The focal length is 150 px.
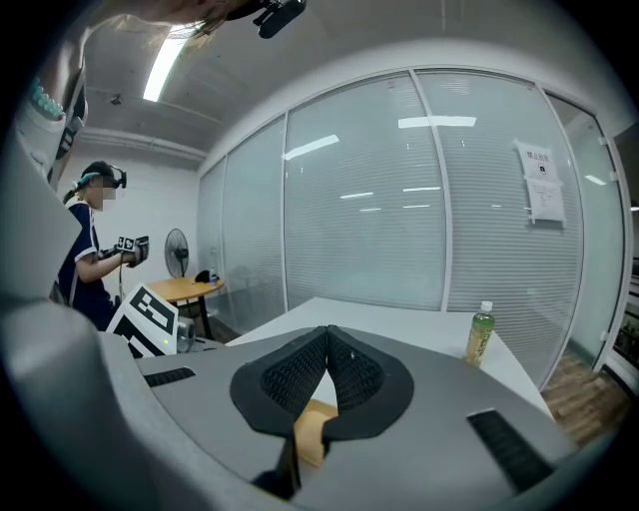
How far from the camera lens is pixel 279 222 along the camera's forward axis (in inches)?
45.79

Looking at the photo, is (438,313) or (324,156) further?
(324,156)

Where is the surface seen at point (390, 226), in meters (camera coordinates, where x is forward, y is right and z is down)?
(0.786, 0.373, -0.161)

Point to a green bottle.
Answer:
(479, 336)

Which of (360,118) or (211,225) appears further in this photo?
(211,225)

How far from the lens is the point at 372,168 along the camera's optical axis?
31.60 inches

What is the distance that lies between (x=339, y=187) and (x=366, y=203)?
0.210 meters

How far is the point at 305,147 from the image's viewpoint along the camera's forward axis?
3.339 ft

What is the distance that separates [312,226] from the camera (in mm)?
1028

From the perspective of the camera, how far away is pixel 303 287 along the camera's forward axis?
109.6 centimetres

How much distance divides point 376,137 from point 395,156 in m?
0.186

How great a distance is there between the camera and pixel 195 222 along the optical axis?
2217 mm

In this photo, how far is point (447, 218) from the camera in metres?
0.629

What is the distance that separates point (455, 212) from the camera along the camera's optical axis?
61.2 cm

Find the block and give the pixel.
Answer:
(312, 432)

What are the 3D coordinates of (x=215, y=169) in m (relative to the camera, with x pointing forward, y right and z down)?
(1.811, -1.637, -1.302)

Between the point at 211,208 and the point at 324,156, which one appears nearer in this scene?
the point at 324,156

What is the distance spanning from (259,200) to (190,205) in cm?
206.6

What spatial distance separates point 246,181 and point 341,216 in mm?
1162
